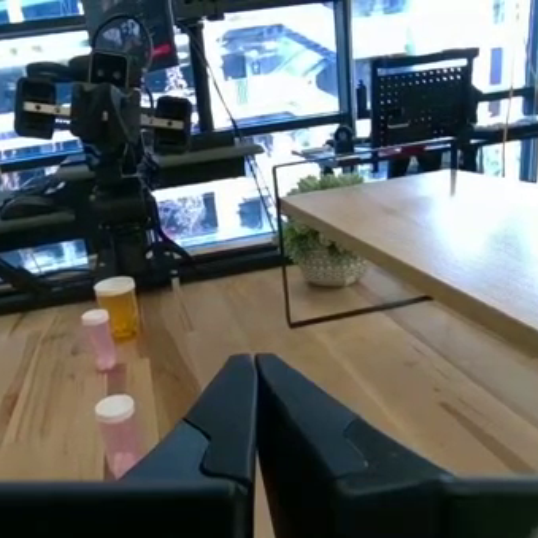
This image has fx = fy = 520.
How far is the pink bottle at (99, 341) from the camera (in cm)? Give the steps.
Physical size ≈ 6.8 cm
Edges: (93, 309), (105, 370)
Apparent size = sqrt((105 - 93)^2 + (370 - 309)^2) = 62 px
Depth = focal length * physical size / apparent size = 520 * 6.8 / 62 = 57.0 cm
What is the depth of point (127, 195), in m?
0.71
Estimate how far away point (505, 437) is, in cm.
36.6
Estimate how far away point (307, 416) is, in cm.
7.5
